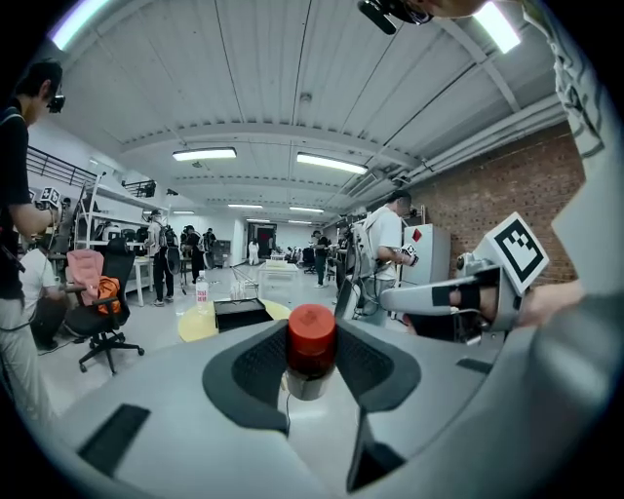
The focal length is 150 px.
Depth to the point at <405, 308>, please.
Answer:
13.2 centimeters, roughly.
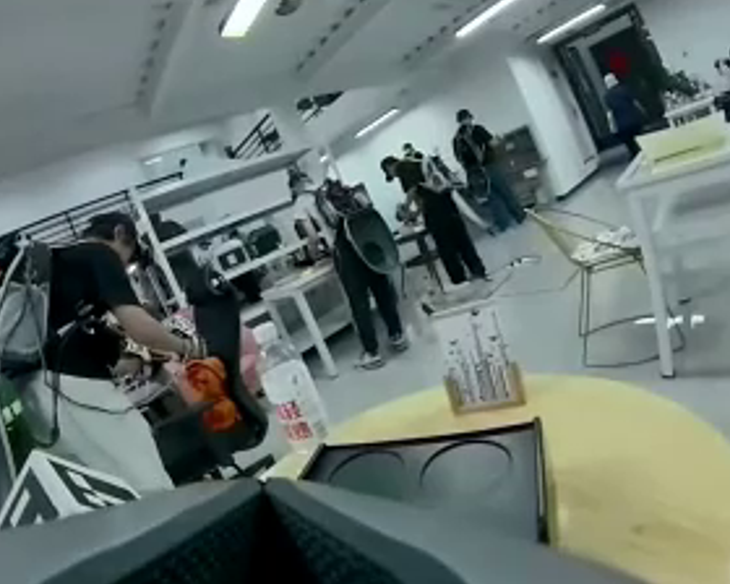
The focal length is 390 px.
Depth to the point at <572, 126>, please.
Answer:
511.2 centimeters, roughly.
